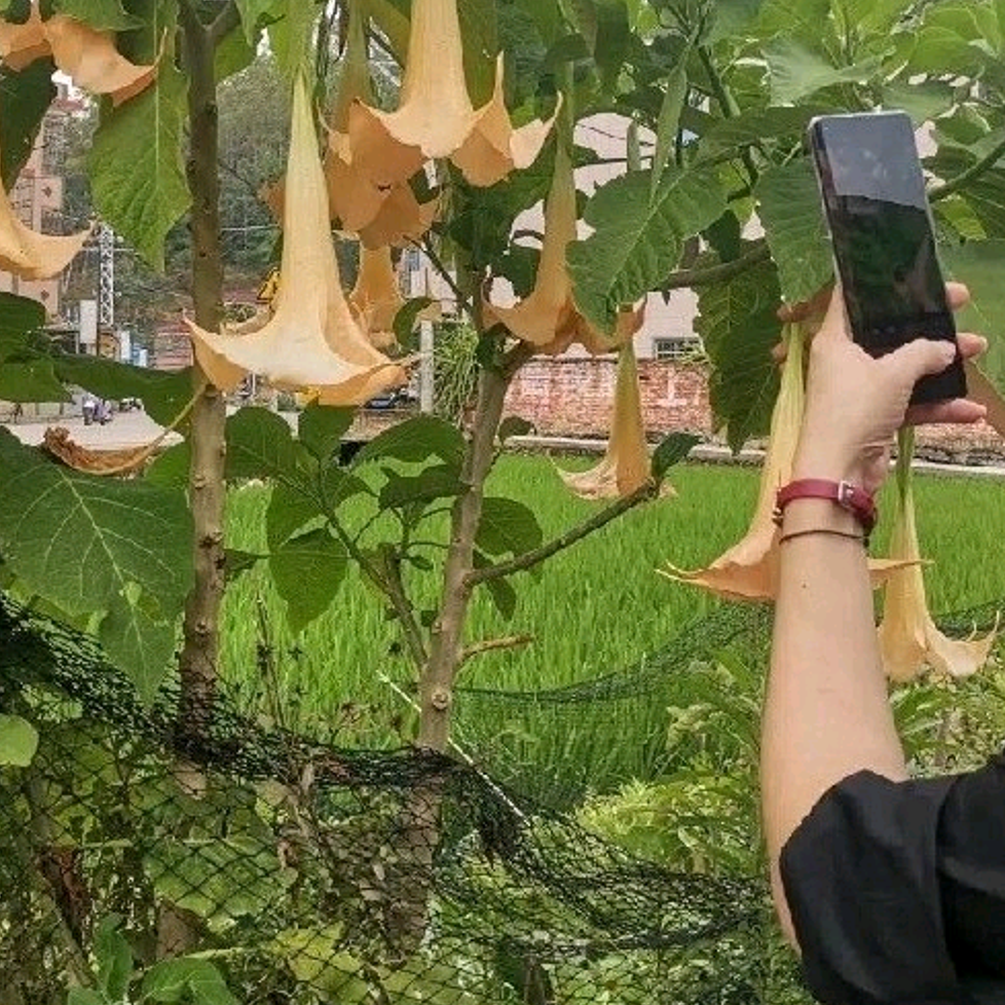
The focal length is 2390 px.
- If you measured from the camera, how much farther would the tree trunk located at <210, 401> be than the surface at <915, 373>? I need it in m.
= 0.3
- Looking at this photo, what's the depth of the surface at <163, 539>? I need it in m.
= 1.6
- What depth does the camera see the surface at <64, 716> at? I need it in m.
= 1.8
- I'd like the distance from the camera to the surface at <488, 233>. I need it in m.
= 2.0
